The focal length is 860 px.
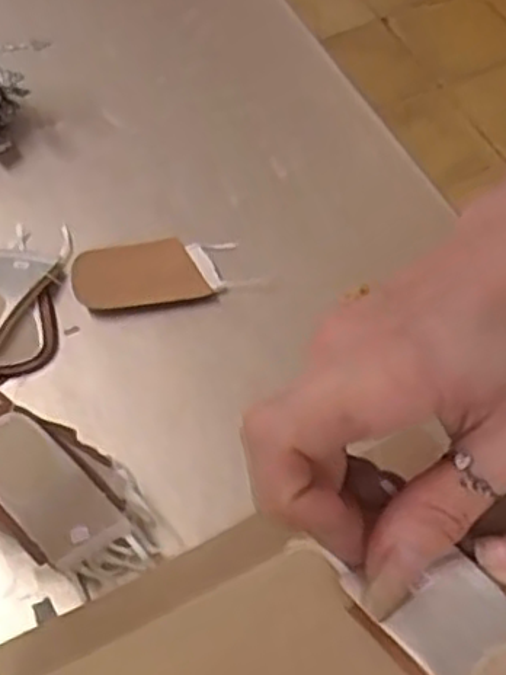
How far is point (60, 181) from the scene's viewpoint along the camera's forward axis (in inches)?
18.63

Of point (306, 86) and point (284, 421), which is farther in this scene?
point (306, 86)

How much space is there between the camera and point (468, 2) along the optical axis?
167.2cm

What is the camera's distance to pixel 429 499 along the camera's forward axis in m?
0.251

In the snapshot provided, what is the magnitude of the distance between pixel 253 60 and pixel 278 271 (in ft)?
0.535

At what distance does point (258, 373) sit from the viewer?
41.9 centimetres

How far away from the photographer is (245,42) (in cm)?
53.5

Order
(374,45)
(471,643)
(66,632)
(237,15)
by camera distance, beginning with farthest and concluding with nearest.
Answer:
(374,45) → (237,15) → (66,632) → (471,643)

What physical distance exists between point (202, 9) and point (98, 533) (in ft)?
1.177

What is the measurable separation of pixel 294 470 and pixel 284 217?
25.7cm

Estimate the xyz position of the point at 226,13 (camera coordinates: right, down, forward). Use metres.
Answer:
(-0.018, -0.212, 0.547)

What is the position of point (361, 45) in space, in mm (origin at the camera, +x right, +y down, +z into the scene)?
(201, -549, 1599)

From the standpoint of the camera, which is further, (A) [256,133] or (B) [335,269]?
(A) [256,133]

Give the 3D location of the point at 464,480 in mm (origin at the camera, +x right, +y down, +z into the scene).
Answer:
(58, 39, 251)

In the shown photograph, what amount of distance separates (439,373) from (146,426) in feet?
0.667

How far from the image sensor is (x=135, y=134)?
1.598 feet

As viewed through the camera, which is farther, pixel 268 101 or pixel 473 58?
pixel 473 58

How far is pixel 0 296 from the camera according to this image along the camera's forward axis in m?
0.418

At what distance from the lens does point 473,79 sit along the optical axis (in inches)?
58.37

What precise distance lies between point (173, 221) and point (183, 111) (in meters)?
0.086

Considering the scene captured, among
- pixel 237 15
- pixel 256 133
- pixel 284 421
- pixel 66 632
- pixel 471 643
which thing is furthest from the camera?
pixel 237 15

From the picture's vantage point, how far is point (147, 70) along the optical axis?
0.519 m

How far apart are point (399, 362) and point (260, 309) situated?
20.9 cm
